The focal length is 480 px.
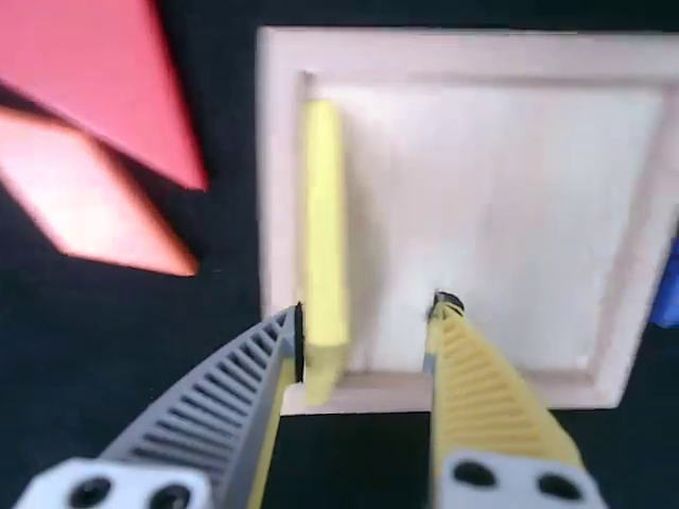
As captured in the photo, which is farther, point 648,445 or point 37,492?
point 648,445

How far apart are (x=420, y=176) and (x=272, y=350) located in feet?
0.216

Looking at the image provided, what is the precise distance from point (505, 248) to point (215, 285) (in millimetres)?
91

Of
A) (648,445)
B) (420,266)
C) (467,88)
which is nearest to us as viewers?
(467,88)

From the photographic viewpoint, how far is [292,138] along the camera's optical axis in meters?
0.132

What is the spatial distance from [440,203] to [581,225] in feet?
0.144

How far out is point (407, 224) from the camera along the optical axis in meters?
0.143

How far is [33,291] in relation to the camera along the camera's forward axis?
151mm

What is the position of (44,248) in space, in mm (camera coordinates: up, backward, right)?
(0, -146, -86)

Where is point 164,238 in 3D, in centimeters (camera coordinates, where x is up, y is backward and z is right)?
(0.3, -14.1, -4.8)

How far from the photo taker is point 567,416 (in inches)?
6.91

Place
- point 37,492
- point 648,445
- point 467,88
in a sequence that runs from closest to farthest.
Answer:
1. point 37,492
2. point 467,88
3. point 648,445

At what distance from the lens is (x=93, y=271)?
149 mm

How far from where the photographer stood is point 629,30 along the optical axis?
125 millimetres

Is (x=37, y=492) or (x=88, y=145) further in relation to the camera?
(x=88, y=145)

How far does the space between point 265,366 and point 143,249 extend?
59 mm

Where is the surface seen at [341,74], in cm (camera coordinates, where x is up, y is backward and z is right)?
(4.6, -12.7, 0.3)

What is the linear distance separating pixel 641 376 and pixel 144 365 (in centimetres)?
17.2

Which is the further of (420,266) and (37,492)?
(420,266)

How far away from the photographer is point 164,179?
13.9 cm

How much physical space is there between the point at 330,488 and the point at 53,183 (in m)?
0.143

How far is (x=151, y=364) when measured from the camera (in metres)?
0.162

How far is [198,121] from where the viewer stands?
0.134m
